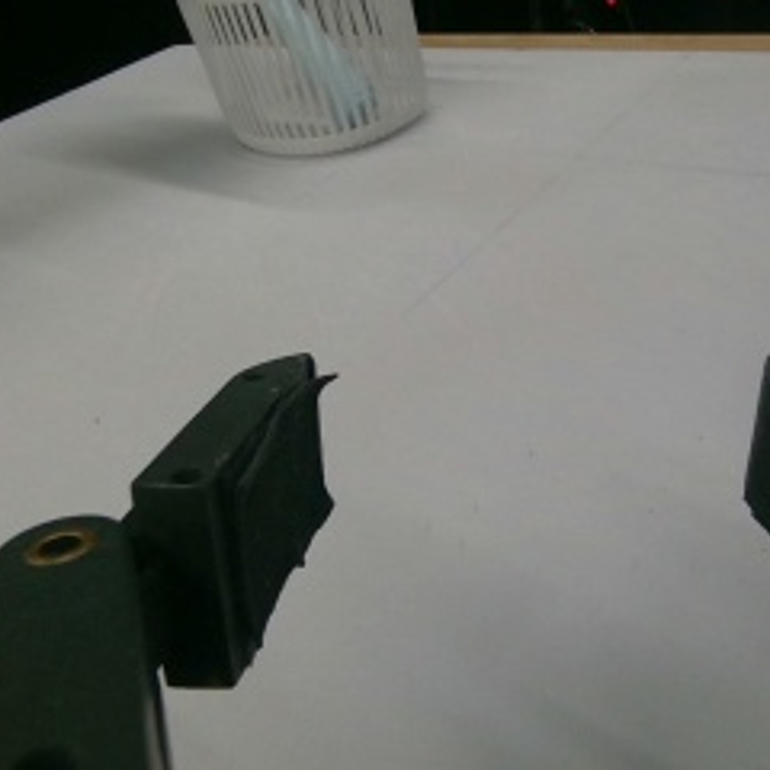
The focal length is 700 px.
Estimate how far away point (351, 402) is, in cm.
22.0
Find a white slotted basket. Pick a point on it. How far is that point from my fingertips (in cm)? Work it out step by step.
Where the fingertips would meet: pixel (535, 425), depth ≈ 11.2 cm
White slotted basket: pixel (312, 62), depth ≈ 34.7 cm
Forward = object depth - fingertip depth = 34.7 - 11.2 = 23.5 cm
Right of the fingertips ≈ -9.2 cm
Down from the fingertips ≈ -16.7 cm
Straight-line distance = √(forward² + right² + down²) = √(23.5² + (-9.2)² + (-16.7)²) = 30.3 cm
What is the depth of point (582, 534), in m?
0.17
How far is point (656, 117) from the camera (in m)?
0.35
